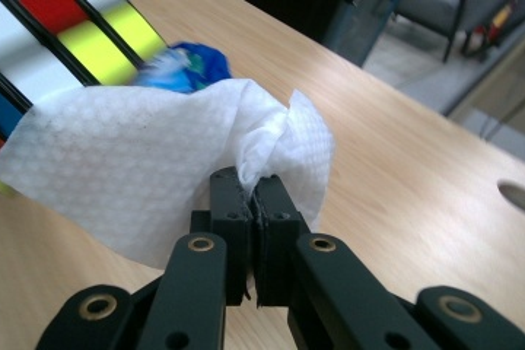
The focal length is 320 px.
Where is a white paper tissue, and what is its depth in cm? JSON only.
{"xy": [115, 149], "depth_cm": 9.4}
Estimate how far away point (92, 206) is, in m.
0.097
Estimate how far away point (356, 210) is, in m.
0.264
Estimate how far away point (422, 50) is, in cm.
271.9
